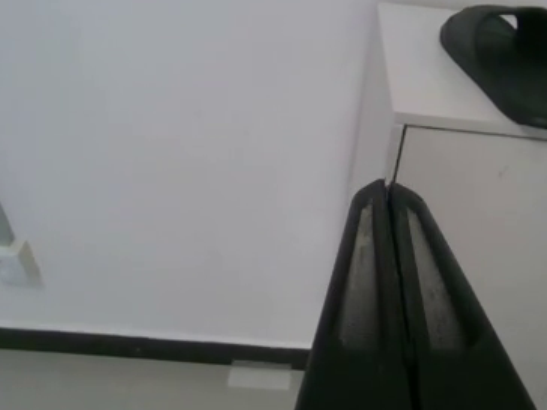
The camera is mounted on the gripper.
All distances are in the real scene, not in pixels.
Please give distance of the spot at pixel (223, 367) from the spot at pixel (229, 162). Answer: 38.4 centimetres.
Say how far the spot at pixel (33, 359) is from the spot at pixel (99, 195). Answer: 35.2 centimetres.
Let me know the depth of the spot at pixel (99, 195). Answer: 63.5 centimetres.
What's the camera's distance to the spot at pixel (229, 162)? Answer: 58.5 centimetres.
